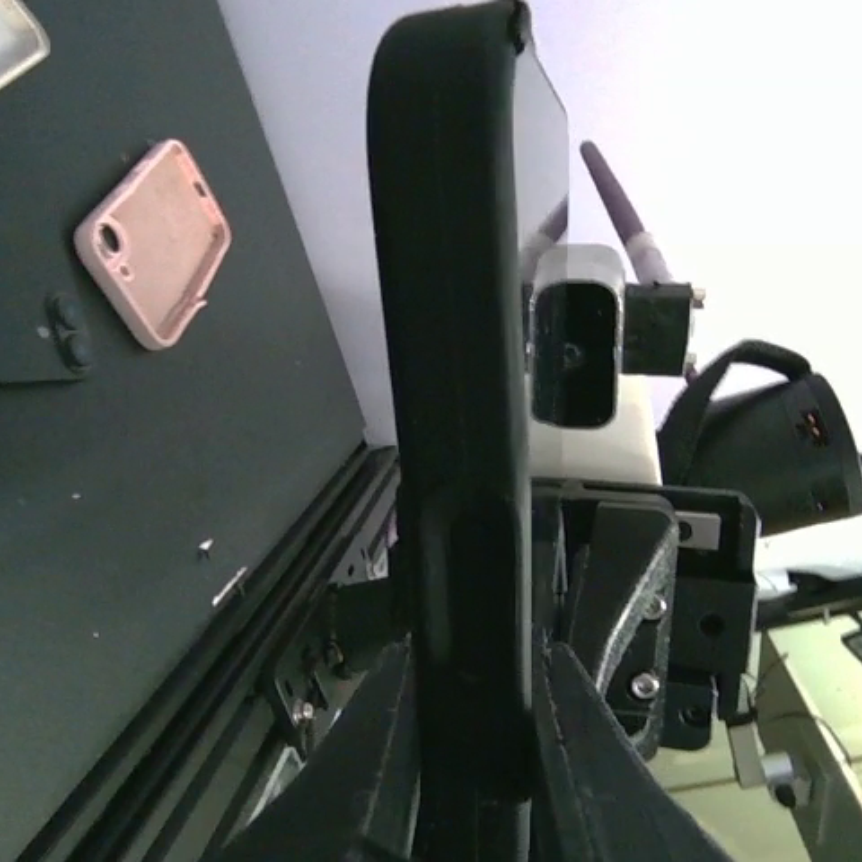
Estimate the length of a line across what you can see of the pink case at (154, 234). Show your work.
Real size ≈ 8.1 cm
Edges: (119, 184), (204, 304)
Size in the image = √((204 − 119)² + (304 − 184)²) = 147 px
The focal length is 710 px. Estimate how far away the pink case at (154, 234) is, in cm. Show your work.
Depth = focal length × real size / size in the image = 710 × 8.1 / 147 = 39.1 cm
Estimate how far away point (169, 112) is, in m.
0.474
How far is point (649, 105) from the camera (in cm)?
65.1
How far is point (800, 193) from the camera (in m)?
0.663
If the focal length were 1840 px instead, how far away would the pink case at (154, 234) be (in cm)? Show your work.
Depth = focal length × real size / size in the image = 1840 × 8.1 / 147 = 101.4 cm
